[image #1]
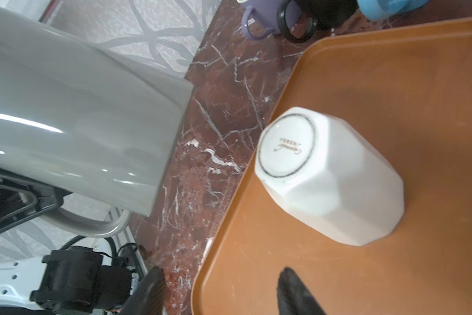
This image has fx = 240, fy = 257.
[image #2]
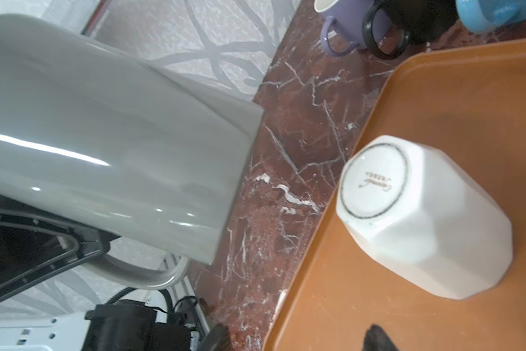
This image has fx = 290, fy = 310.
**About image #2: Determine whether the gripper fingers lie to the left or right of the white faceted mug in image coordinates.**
left

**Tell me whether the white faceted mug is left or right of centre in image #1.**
right

